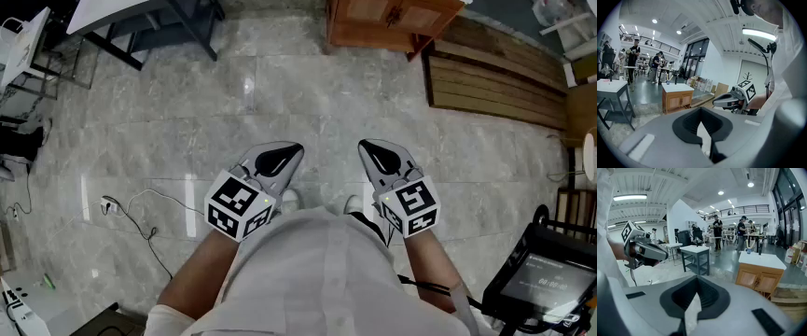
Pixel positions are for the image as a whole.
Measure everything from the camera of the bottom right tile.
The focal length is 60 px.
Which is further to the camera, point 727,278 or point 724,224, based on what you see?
point 724,224

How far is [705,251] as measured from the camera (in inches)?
51.80

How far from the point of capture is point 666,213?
2.89m

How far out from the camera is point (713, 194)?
4954 mm

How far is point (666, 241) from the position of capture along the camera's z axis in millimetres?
3073

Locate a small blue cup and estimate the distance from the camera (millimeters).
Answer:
[748, 250], 784 millimeters

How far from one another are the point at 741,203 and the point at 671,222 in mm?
7072

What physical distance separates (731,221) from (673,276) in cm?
755.3

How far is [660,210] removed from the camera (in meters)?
2.69

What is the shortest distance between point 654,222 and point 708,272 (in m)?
6.18

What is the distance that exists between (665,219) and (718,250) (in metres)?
4.54

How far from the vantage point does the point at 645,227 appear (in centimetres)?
369.1

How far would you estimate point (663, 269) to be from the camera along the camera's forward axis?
6.022 feet

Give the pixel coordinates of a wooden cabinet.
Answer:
(759, 279)

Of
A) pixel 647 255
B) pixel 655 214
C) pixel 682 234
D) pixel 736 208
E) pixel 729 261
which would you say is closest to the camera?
pixel 647 255

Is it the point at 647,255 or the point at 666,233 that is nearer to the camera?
the point at 647,255

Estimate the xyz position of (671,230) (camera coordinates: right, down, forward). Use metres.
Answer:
(-1.420, -0.976, 2.435)

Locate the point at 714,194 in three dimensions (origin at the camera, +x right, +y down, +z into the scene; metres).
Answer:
(1.516, -6.632, 4.943)

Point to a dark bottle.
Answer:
(760,248)

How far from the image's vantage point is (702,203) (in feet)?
21.55
